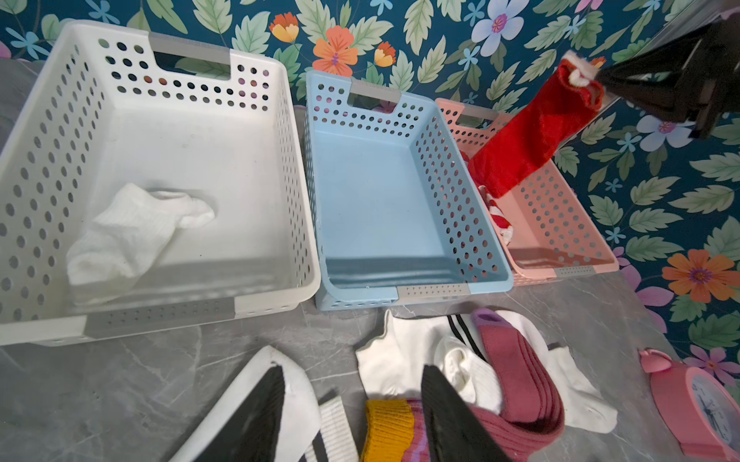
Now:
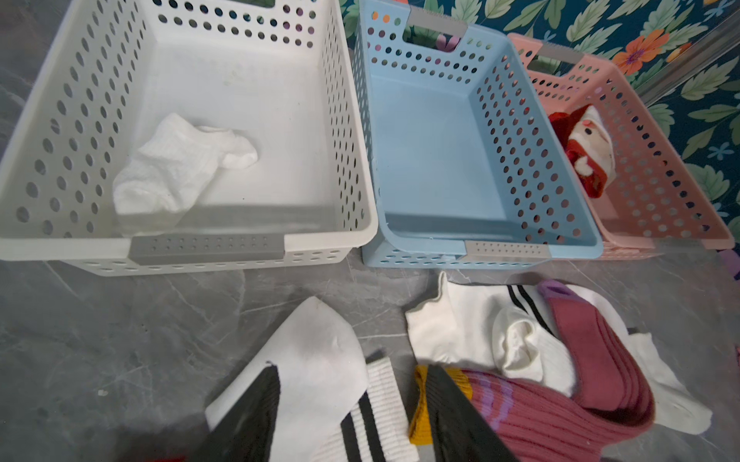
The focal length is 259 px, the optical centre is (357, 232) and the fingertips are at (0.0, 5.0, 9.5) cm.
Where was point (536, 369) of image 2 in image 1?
[469, 392]
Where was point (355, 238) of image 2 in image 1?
[302, 293]
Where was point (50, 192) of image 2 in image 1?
[3, 273]
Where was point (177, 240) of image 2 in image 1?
[132, 312]
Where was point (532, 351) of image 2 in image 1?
[465, 376]
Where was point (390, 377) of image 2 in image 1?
[341, 415]
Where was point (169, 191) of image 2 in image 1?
[124, 258]
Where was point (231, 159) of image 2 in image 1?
[188, 220]
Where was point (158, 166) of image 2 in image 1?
[115, 235]
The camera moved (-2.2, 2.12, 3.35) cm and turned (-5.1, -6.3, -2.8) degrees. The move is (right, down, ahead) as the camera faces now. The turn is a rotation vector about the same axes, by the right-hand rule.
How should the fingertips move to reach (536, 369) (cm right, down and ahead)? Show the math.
Match in image 1: (469, 392)
Lens distortion: small
Corrected for the turn = (469, 392) rotated by (5.1, 6.3, 2.8) degrees = (490, 375)
Parallax in x = 490 − 536 = -46 px
Pixels from centre = 490 − 357 = 133 px
Depth = (focal length × move right − pixels from centre × move ahead) ÷ parallax = (259 × (-2.2) − 133 × 3.35) ÷ (-46) = (-569.8 − 445.55) ÷ (-46) = -1015.35 ÷ (-46) = 22.1 cm
Right of the camera ≈ 15.3 cm
Down from the camera ≈ 11.1 cm
From the fingertips = (right, down, depth) − fingertips = (15.3, 11.1, 22.1) − (0.0, 5.0, 9.5) = (15.3, 6.1, 12.6) cm
Would the fingertips close on that exact spot? no
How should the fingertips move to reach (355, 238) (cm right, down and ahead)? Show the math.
Match in image 1: (302, 293)
Lens distortion: small, but non-square pixels can throw off triangulation
Estimated depth ≈ 17.4 cm
Right of the camera = (x − centre x) × depth ÷ focal length = (355 − 357) × 17.4 ÷ 259 = -0.1 cm
Down from the camera = (y − centre y) × depth ÷ focal length = (238 − 232) × 17.4 ÷ 259 = 0.4 cm
From the fingertips = (right, down, depth) − fingertips = (-0.1, 0.4, 17.4) − (0.0, 5.0, 9.5) = (-0.1, -4.6, 7.9) cm
Would the fingertips close on that exact spot? no
